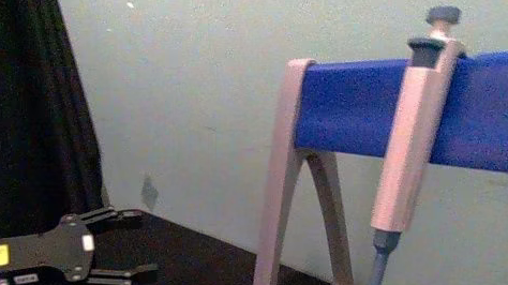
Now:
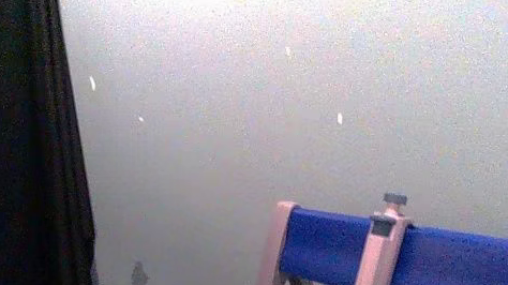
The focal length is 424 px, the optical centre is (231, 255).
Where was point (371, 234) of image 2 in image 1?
[410, 66]
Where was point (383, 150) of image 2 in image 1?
out of view
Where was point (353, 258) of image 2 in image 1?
[385, 114]
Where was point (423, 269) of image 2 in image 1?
[481, 111]
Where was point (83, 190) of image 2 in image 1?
[80, 103]
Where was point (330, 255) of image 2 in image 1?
[356, 116]
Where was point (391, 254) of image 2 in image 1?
[438, 92]
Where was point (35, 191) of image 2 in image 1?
[30, 108]
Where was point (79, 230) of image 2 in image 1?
[83, 149]
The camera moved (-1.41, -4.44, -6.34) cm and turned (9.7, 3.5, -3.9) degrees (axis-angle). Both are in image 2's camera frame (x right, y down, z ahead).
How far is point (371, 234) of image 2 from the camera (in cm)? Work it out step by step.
In image 1: (410, 66)
Lens distortion: small
Without the rotation = (410, 66) rotated by (-9.7, -3.5, 3.9) degrees = (380, 160)
Shift in y = 160 − 234 = -74 px
Pixels from centre = 160 − 255 = -95 px
Depth = (focal length × move down − pixels from centre × move ahead) / shift = (424 × (-4.44) − (-95) × (-6.34)) / (-74) = (-1882.56 − 602.3) / (-74) = -2484.86 / (-74) = 33.6 cm
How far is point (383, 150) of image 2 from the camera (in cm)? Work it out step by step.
In image 1: out of view, so can't triangulate
Depth ≈ 46.8 cm
